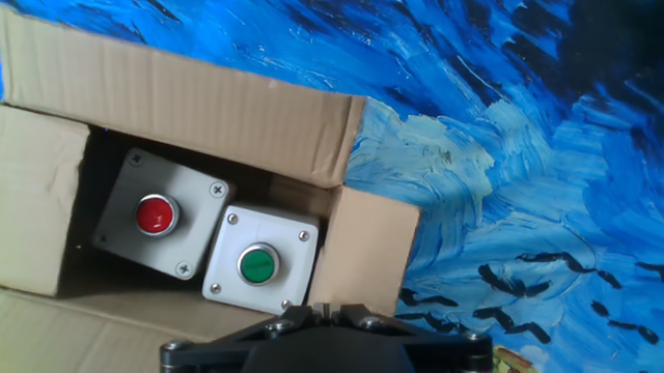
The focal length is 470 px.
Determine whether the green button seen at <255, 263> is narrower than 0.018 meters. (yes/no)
No.

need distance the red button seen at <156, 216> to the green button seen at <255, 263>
0.074 meters or so.

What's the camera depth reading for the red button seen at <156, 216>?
Around 0.315 meters.

